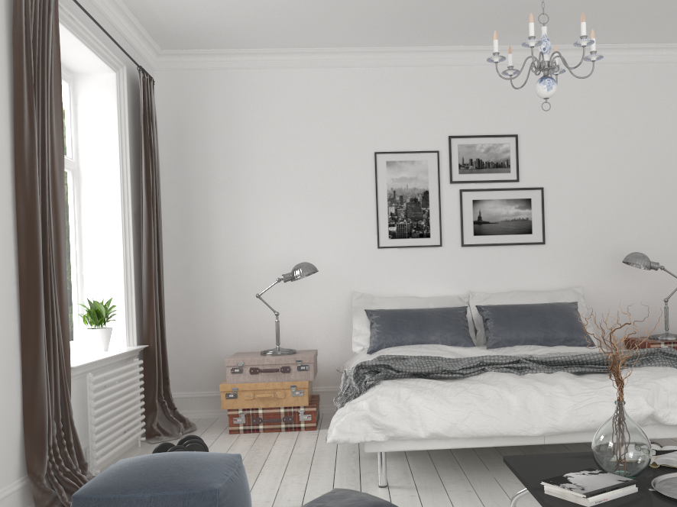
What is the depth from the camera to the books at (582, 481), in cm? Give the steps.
Edge pixels: (541, 484), (635, 482)
Physical span across the line of sight ≈ 32.7 cm
Span in pixels = √((635 − 541)² + (484 − 482)²) = 94 px
Focal length ≈ 680 px
Distance from the camera = focal length × physical span ÷ span in pixels = 680 × 32.7 ÷ 94 = 236.6 cm
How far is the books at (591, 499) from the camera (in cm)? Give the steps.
Edge pixels: (544, 492), (637, 491)
Physical span across the line of sight ≈ 32.2 cm
Span in pixels = √((637 − 544)² + (492 − 491)²) = 93 px
Distance from the camera = focal length × physical span ÷ span in pixels = 680 × 32.2 ÷ 93 = 235.4 cm
